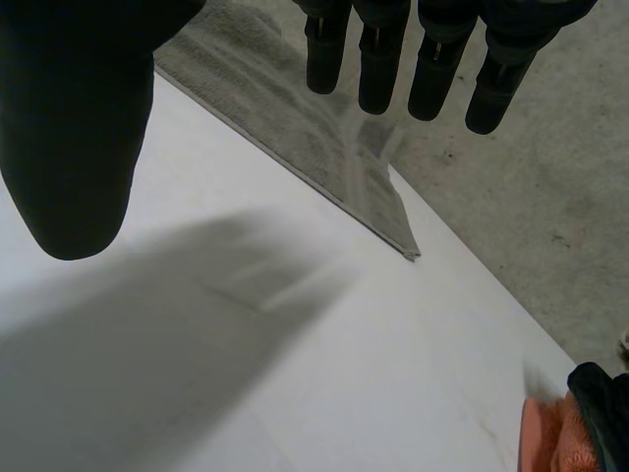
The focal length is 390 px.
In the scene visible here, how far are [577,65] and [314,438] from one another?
59.6 cm

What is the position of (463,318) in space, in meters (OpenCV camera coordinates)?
(0.159, 0.089, 0.404)

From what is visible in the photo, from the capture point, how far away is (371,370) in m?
0.242

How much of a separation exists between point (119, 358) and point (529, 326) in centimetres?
57.6

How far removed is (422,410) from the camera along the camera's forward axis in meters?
0.249

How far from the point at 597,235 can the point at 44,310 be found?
25.84 inches

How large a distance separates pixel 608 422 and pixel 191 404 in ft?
0.990

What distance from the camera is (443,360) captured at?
312 mm

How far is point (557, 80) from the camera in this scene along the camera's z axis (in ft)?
1.764

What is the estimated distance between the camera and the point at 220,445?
15.0 cm

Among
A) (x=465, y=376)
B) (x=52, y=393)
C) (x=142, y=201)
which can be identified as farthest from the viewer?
(x=465, y=376)

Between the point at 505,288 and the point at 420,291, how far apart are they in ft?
1.077

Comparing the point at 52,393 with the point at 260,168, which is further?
the point at 260,168

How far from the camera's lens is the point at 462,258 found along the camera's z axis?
567mm

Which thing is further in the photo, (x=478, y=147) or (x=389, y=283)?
(x=478, y=147)

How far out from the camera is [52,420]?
121 millimetres

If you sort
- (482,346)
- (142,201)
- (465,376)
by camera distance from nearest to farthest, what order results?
1. (142,201)
2. (465,376)
3. (482,346)

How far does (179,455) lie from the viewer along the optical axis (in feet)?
0.453

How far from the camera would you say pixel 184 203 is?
9.13 inches

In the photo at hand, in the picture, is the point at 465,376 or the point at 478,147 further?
the point at 478,147

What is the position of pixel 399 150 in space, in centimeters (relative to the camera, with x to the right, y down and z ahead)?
(15.0, -13.9, 65.7)

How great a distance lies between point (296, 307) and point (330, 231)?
11.0 cm

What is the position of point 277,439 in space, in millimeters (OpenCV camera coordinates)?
(-15, 90, 168)
